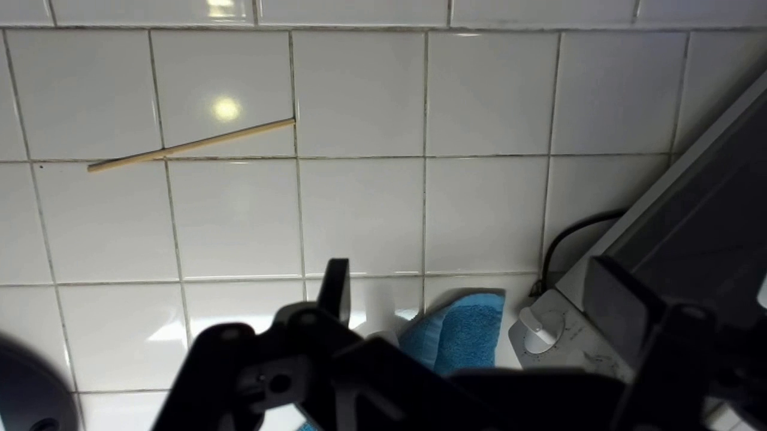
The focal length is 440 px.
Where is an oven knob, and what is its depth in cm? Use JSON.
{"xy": [540, 331], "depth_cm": 34.4}
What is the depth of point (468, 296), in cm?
41.6
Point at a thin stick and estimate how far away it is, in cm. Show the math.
Pixel: (191, 146)
Endpoints: (87, 169), (295, 121)
Size in pixels = sqrt((295 - 87)^2 + (169 - 121)^2) = 213 px
True size: about 18.2 cm
Distance = focal length * true size / size in pixels = 440 * 18.2 / 213 = 37.6 cm
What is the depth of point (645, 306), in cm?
12.6
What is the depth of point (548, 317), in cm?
37.1
